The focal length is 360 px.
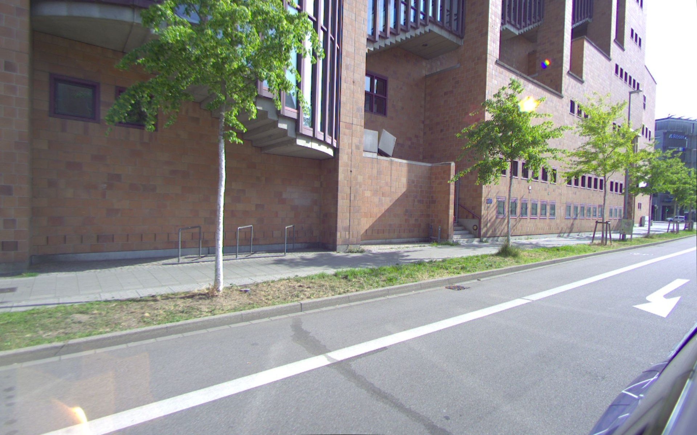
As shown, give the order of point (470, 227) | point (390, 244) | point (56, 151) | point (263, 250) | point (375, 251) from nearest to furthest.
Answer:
point (56, 151) → point (263, 250) → point (375, 251) → point (390, 244) → point (470, 227)

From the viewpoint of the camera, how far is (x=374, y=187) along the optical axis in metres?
13.7

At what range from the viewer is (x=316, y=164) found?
12.1 metres

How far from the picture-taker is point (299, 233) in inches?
462

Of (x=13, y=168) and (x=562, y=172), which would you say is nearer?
(x=13, y=168)

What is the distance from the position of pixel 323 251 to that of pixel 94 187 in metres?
6.14

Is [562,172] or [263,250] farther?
[562,172]

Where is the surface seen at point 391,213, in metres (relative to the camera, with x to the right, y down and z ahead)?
(1.91, 0.00, 14.34)

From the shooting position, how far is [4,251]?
666cm

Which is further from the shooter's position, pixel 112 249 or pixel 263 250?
pixel 263 250

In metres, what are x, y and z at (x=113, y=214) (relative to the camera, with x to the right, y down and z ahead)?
(-5.47, 0.03, 8.55)

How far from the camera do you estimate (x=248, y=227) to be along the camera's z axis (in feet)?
35.0

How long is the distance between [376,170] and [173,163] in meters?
7.18

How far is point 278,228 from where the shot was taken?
11.3m

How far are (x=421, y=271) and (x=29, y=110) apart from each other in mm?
8730

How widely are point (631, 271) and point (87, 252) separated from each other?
14.0m

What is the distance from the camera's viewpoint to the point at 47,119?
25.4ft

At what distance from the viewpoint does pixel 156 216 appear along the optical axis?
30.0 ft

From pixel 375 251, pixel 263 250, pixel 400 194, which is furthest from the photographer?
pixel 400 194

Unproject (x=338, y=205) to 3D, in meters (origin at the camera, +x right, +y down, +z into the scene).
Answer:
(-0.16, -0.25, 11.43)

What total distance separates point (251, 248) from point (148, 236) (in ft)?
8.78

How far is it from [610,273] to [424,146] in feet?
36.9

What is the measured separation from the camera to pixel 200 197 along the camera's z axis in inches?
385
